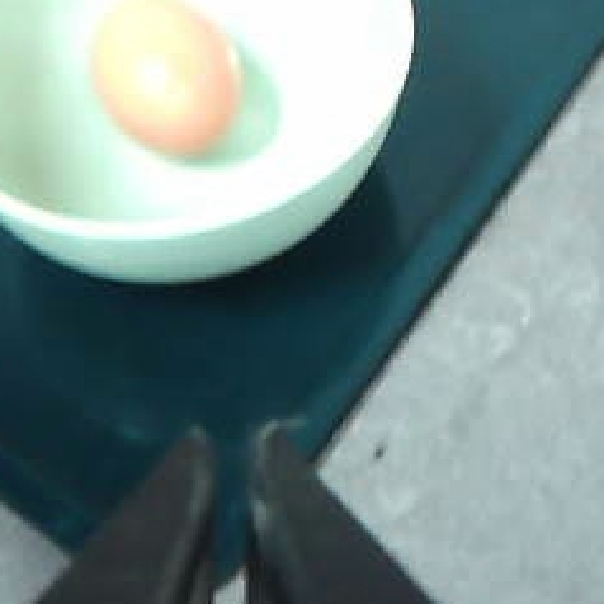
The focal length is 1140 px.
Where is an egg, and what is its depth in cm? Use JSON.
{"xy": [163, 62], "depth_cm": 33.2}
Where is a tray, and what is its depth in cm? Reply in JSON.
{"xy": [49, 379], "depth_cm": 31.6}
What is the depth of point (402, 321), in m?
0.31
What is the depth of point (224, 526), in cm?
28.4
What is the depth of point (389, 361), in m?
0.31
